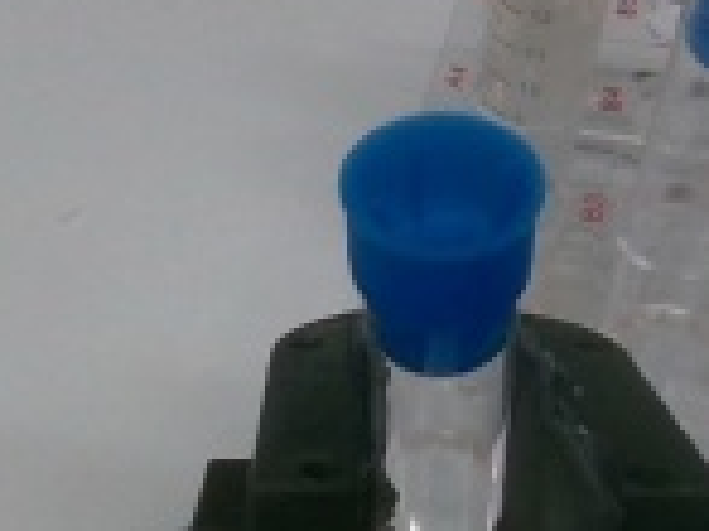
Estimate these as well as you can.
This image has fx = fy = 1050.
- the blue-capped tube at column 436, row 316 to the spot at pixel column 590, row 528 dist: 19 mm
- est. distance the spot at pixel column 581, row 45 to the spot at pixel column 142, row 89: 156 mm
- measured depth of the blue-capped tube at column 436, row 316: 78 mm
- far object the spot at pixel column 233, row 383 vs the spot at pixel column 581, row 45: the spot at pixel column 233, row 383
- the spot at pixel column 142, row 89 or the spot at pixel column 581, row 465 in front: the spot at pixel column 581, row 465
